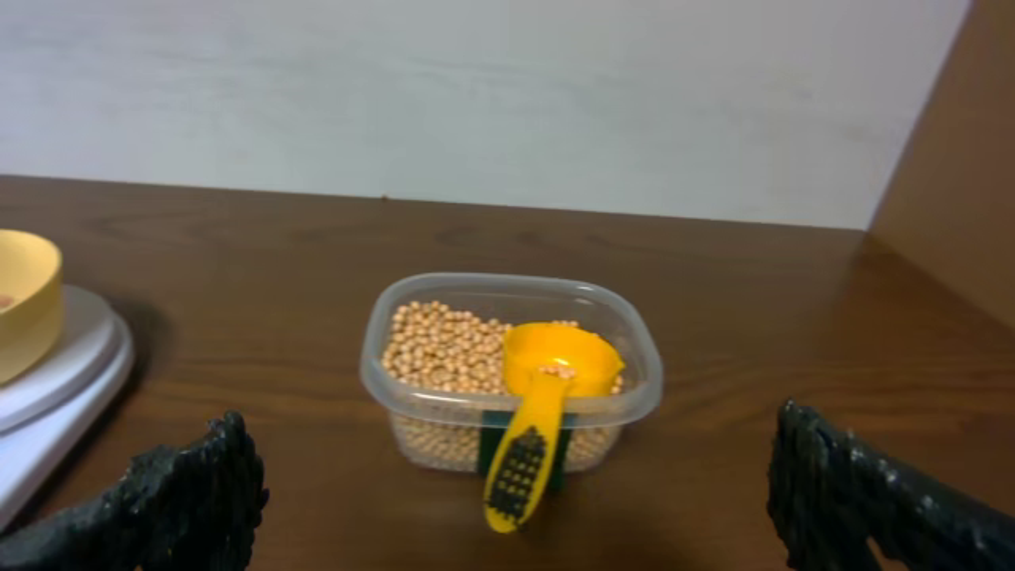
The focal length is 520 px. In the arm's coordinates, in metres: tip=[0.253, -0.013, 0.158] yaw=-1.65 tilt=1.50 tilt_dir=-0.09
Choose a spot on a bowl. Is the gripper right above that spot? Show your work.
Bowl: at (29, 254)
Where the gripper would land: below the picture
Gap right in the picture ≈ -0.271 m
Gap up in the picture ≈ 0.200 m
Picture right, in the arm's axes = (cos(yaw), sin(yaw)) = (cos(-1.65), sin(-1.65)) = (-0.079, -0.997)
Picture up, in the arm's axes = (-sin(yaw), cos(yaw)) = (0.997, -0.079)
Move = gap right × picture right + gap up × picture up = -0.271 × (-0.079, -0.997) + 0.200 × (0.997, -0.079) = (0.221, 0.254) m
New position = tip + move = (0.253, -0.013) + (0.221, 0.254) = (0.474, 0.241) m
Distance to move = √(0.221² + 0.254²) = 0.337 m
Lined up (within 0.02 m)? 0.337 ≥ 0.02, so no
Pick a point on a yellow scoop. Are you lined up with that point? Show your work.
Yellow scoop: at (562, 364)
Where the gripper would land: below the picture
Gap right in the picture ≈ 0.045 m
Gap up in the picture ≈ 0.181 m
Picture right, in the arm's axes = (cos(yaw), sin(yaw)) = (cos(-1.65), sin(-1.65)) = (-0.079, -0.997)
Picture up, in the arm's axes = (-sin(yaw), cos(yaw)) = (0.997, -0.079)
Move = gap right × picture right + gap up × picture up = 0.045 × (-0.079, -0.997) + 0.181 × (0.997, -0.079) = (0.177, -0.059) m
New position = tip + move = (0.253, -0.013) + (0.177, -0.059) = (0.430, -0.072) m
Distance to move = √(0.177² + (-0.059)²) = 0.187 m
Lined up (within 0.02 m)? 0.187 ≥ 0.02, so no
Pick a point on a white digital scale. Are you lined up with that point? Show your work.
White digital scale: at (54, 398)
Where the gripper would land: below the picture
Gap right in the picture ≈ -0.224 m
Gap up in the picture ≈ 0.136 m
Picture right, in the arm's axes = (cos(yaw), sin(yaw)) = (cos(-1.65), sin(-1.65)) = (-0.079, -0.997)
Picture up, in the arm's axes = (-sin(yaw), cos(yaw)) = (0.997, -0.079)
Move = gap right × picture right + gap up × picture up = -0.224 × (-0.079, -0.997) + 0.136 × (0.997, -0.079) = (0.153, 0.213) m
New position = tip + move = (0.253, -0.013) + (0.153, 0.213) = (0.406, 0.200) m
Distance to move = √(0.153² + 0.213²) = 0.262 m
Lined up (within 0.02 m)? 0.262 ≥ 0.02, so no
